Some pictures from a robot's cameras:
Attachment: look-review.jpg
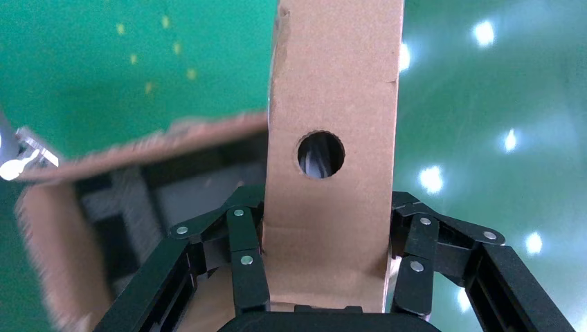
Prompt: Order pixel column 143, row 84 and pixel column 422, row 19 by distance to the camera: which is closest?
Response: pixel column 143, row 84

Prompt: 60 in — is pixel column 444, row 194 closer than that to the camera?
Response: Yes

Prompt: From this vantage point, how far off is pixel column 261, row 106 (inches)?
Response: 22.6

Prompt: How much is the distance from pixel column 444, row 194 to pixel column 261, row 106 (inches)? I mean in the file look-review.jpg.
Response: 17.4

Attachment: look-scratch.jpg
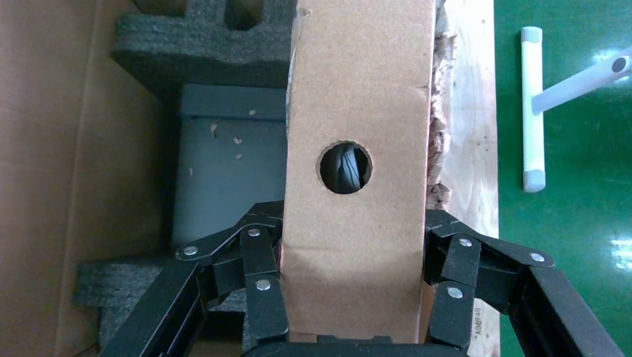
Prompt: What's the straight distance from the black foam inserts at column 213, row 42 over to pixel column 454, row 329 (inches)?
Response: 14.1

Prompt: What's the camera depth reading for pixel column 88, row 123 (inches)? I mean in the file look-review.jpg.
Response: 19.8

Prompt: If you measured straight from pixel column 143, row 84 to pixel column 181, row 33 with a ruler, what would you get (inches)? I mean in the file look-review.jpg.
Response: 4.5

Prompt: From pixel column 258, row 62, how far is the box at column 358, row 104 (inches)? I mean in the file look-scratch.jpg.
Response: 10.6

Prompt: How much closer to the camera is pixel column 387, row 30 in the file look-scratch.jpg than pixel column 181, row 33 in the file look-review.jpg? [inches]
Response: 16.5

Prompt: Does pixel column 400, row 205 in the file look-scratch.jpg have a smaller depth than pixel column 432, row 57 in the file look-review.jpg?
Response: Yes

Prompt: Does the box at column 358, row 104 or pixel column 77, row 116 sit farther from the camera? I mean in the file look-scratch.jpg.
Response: pixel column 77, row 116

